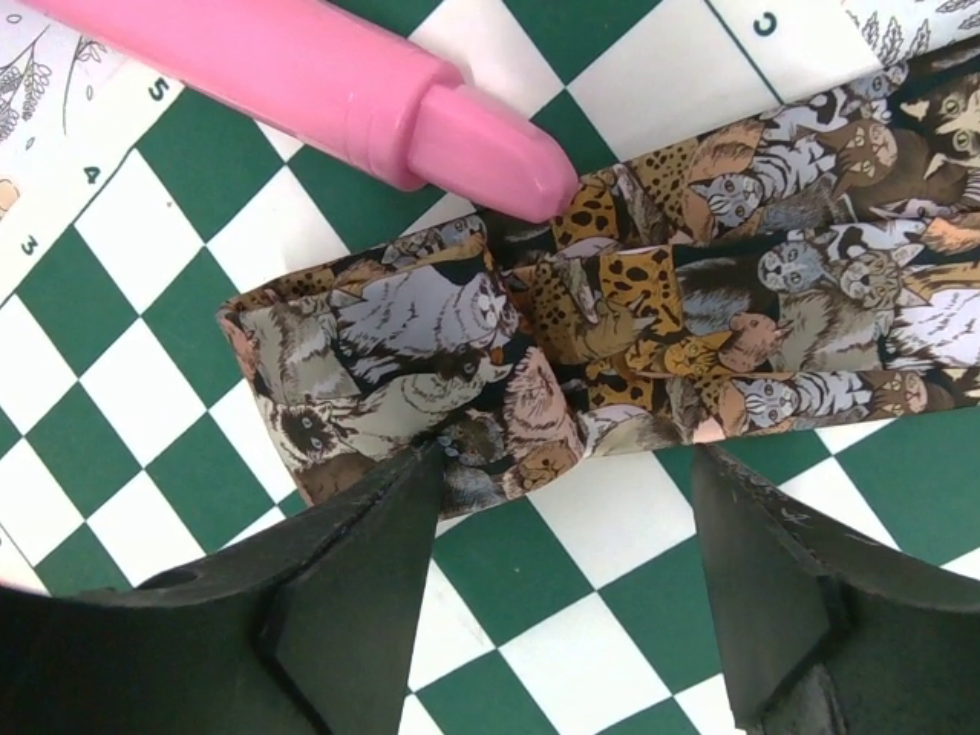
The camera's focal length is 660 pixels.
(1) The pink cylinder @ (336, 78): how far in front of the fingers, along the direction the hand points?
Solution: 6.0 centimeters
(2) Lateral offset, tool tip to the green-and-white chessboard @ (597, 599)?
Solution: right 0.9 centimeters
(3) left/right distance from the fingertips to the pink cylinder @ (336, 78)
Solution: left 5.0 centimeters
